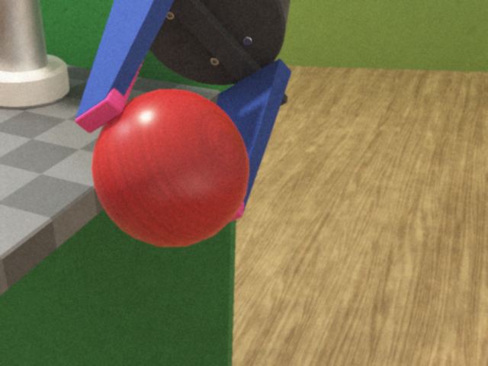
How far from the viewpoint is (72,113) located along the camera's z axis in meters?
0.621

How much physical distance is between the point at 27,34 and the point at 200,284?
0.438m

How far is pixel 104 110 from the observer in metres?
0.209

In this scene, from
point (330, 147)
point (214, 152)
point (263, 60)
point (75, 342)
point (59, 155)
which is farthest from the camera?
point (330, 147)

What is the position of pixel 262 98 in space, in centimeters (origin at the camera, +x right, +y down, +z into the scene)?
(0.9, -4.1, 28.3)

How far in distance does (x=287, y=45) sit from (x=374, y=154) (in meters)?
1.207

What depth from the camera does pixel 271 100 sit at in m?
0.281

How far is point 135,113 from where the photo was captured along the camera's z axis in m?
0.205

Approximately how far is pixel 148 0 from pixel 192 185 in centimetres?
8.9

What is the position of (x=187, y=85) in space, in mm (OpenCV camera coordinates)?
(-72, -123, 735)

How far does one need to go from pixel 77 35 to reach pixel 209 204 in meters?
0.629

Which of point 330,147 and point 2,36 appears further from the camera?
point 330,147

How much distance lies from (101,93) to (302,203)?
1841 mm

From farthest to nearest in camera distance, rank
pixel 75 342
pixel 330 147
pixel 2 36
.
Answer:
pixel 330 147 > pixel 75 342 > pixel 2 36

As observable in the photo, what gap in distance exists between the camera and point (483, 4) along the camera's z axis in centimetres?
324.2

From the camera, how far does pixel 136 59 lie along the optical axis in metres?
0.221

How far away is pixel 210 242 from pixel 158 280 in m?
0.131

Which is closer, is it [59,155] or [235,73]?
[235,73]

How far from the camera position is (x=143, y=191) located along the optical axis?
19.9 centimetres

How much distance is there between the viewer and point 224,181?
20.7cm

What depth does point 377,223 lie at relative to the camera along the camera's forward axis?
1.938 meters

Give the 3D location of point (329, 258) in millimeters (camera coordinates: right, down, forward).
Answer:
(256, 226, 1757)

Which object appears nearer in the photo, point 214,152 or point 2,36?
point 214,152
